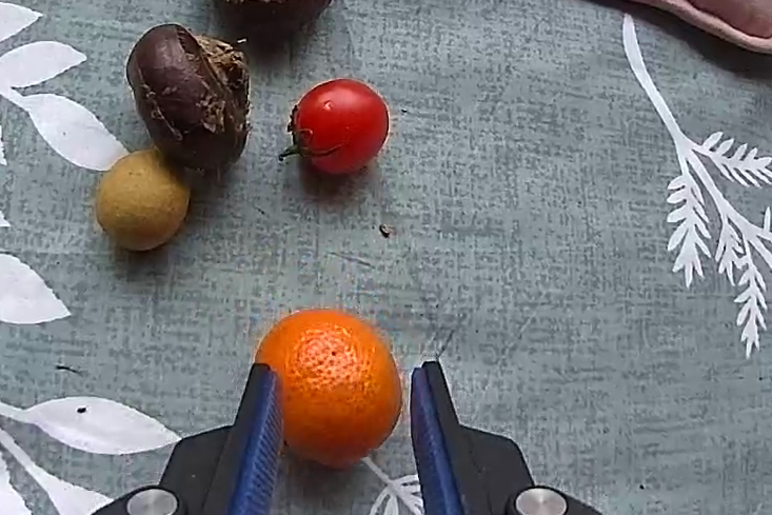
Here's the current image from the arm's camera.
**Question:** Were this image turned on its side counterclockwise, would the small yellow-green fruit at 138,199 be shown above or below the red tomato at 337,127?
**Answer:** below

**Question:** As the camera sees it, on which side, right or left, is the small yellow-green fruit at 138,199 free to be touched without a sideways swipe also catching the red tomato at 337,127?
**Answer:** left

